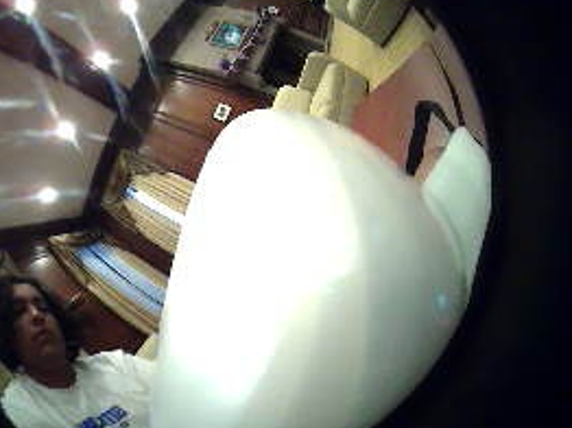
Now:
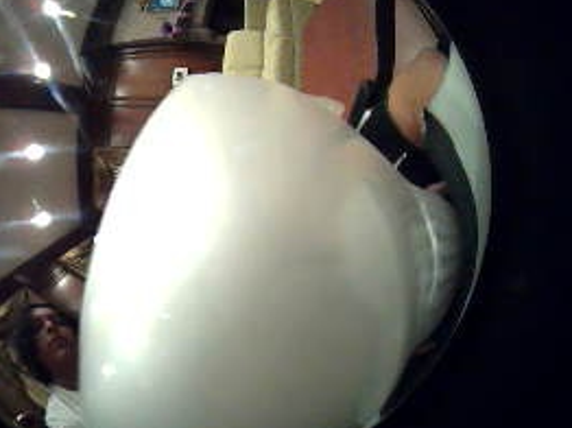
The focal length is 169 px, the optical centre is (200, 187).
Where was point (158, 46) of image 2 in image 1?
[210, 78]
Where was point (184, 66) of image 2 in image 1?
[228, 104]
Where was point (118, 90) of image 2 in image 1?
[162, 105]
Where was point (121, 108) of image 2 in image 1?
[159, 122]
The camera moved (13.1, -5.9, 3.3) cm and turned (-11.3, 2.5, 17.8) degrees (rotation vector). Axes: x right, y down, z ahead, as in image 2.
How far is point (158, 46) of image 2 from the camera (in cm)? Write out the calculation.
Same point in image 1: (210, 78)
Lens distortion: too large to triangulate
Estimated depth ≈ 297.4 cm
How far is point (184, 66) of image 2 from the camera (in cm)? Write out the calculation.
Same point in image 1: (228, 104)
Lens distortion: too large to triangulate
Estimated depth ≈ 304.9 cm
